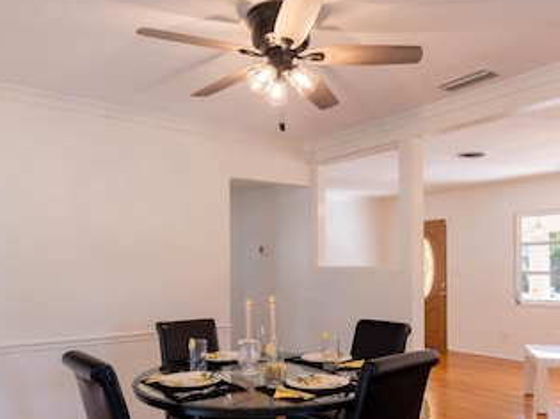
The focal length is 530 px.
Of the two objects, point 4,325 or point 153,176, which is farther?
point 153,176

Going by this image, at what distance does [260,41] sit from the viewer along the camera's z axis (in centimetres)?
258

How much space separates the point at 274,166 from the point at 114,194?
1.54m

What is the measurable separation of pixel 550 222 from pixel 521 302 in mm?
1121

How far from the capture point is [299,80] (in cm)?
256

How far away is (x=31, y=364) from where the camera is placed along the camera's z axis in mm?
3547

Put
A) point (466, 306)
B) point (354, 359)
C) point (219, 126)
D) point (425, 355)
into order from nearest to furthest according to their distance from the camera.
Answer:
point (425, 355), point (354, 359), point (219, 126), point (466, 306)

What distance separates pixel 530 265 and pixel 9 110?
6.30 m

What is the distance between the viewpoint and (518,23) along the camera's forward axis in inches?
107

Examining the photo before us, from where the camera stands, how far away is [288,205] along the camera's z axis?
5.41 meters

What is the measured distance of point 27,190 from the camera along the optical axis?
366cm

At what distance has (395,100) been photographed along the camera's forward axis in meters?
3.87

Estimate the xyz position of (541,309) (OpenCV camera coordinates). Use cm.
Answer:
(341, 132, 660)

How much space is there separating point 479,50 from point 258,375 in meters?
2.17

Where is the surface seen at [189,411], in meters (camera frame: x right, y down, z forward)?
(-0.36, 0.80, 2.02)

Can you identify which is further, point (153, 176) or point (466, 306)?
point (466, 306)

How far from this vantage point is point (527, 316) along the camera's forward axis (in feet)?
22.1

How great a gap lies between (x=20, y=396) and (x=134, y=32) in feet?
8.03

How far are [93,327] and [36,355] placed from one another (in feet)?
1.36

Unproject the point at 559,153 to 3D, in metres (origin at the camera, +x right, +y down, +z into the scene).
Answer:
(2.92, -0.57, 5.46)

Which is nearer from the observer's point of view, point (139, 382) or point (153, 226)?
point (139, 382)

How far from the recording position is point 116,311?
3932 mm

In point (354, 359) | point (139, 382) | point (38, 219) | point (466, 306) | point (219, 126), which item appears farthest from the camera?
point (466, 306)
